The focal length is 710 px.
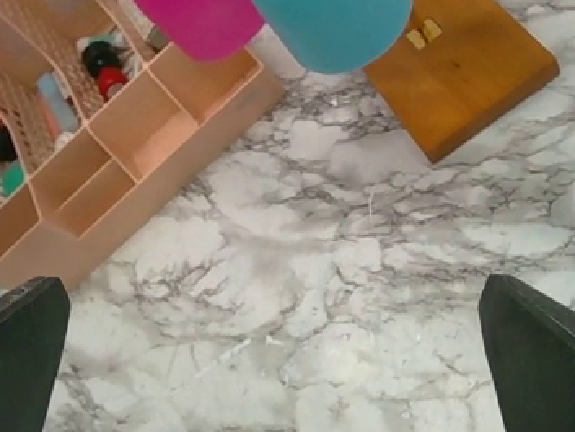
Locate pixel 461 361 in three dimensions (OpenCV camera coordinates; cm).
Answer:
(11.8, 9.8, 47.9)

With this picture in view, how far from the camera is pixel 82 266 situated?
2.307 feet

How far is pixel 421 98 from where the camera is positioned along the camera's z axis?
566 millimetres

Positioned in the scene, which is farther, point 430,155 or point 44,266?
point 44,266

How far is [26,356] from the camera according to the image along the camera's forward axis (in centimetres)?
12.9

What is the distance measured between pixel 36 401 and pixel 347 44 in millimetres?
295

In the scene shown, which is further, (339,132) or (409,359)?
(339,132)

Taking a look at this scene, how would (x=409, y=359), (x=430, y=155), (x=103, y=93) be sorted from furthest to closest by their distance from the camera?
(x=103, y=93), (x=430, y=155), (x=409, y=359)

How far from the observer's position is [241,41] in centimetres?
46.1

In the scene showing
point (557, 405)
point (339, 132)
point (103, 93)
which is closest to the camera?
point (557, 405)

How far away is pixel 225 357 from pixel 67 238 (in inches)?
8.05

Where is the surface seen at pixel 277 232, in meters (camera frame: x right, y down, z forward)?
(-0.008, 0.014, 0.611)

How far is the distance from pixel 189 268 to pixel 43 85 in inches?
15.25

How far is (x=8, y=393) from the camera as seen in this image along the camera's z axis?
0.121m

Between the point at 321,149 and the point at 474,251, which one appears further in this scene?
the point at 321,149

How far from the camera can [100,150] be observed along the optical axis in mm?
696

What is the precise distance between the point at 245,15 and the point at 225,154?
250 mm

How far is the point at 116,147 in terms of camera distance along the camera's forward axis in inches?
27.11

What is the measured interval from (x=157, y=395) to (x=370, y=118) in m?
0.300

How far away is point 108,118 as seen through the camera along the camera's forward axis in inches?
26.73

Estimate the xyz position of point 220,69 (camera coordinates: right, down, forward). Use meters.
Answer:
(-0.066, -0.146, 0.703)

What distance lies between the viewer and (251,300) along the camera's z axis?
59.5cm

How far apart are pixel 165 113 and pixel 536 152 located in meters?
0.363
